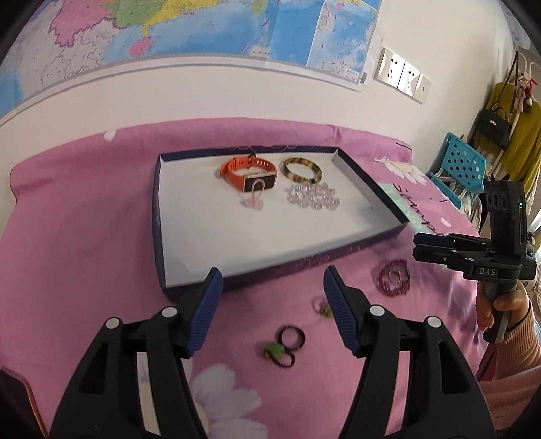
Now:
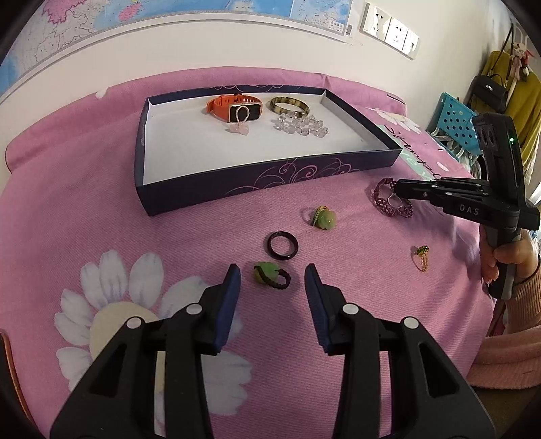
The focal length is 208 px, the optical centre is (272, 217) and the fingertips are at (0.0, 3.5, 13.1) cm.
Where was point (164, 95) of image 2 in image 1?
[177, 153]
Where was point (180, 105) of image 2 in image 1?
[192, 163]
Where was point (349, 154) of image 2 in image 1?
[360, 242]
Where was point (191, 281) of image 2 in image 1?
[218, 369]
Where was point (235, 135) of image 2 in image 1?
[250, 211]
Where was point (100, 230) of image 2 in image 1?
[123, 311]
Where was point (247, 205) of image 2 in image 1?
[264, 296]
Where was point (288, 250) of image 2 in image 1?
[296, 341]
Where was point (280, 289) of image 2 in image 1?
[287, 368]
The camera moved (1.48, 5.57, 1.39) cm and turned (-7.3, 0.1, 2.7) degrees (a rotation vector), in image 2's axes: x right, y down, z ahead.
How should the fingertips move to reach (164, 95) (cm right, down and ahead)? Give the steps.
Match in image 1: (177, 153)
Lens distortion: too large to triangulate
Depth by eye ≈ 21.6 cm
Right of the camera ≈ -14.4 cm
Down from the camera ≈ -16.4 cm
Offset = (right, down, depth) - fingertips = (-14.4, -16.4, 21.6) - (0.0, 3.5, 13.1) = (-14.4, -19.9, 8.5) cm
Between the fingers? no
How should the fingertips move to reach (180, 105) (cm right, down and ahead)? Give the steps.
Match in image 1: (192, 163)
Lens distortion: too large to triangulate
Depth by eye ≈ 23.4 cm
Right of the camera ≈ -12.6 cm
Down from the camera ≈ -15.4 cm
Offset = (right, down, depth) - fingertips = (-12.6, -15.4, 23.4) - (0.0, 3.5, 13.1) = (-12.6, -18.9, 10.3) cm
Between the fingers? no
